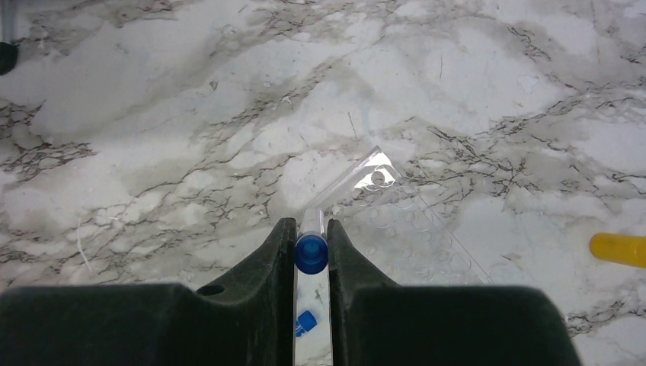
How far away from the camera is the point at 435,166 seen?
0.821ft

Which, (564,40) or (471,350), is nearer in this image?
(471,350)

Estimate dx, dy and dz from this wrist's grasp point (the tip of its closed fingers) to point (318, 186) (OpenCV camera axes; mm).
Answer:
(0, -18, 100)

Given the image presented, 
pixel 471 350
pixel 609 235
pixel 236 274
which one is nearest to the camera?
pixel 471 350

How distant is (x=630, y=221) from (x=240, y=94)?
1.027 ft

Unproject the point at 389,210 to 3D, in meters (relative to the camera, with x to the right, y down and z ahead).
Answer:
(0.048, 0.019, 0.248)

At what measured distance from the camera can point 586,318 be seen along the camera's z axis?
0.244 metres

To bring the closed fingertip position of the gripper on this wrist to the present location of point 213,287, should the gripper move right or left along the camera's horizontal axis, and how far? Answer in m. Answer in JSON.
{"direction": "left", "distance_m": 0.020}

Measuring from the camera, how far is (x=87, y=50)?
0.255m

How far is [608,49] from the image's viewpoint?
0.257 metres

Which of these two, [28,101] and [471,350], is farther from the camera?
[28,101]

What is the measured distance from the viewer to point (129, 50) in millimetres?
255

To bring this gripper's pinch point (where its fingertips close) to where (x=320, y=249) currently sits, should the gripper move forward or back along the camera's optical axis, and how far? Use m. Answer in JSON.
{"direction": "back", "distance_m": 0.029}

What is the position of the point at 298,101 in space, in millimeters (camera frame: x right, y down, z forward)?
(-20, -64, 253)

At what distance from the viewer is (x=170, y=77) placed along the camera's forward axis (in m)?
0.254

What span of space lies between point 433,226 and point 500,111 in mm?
103

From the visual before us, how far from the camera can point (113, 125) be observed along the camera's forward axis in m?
0.251

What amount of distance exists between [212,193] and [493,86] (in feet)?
0.757

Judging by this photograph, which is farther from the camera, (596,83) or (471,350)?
(596,83)

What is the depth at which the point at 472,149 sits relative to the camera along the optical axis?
25.1 cm

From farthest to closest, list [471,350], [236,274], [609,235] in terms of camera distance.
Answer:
1. [609,235]
2. [236,274]
3. [471,350]

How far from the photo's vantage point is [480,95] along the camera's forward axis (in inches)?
10.00

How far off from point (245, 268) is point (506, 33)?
0.899ft

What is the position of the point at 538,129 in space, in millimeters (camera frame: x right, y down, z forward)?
(165, -43, 253)

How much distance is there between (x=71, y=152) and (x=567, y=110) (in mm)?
383

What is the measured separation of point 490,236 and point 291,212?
0.151 metres

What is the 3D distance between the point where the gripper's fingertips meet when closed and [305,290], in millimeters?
112
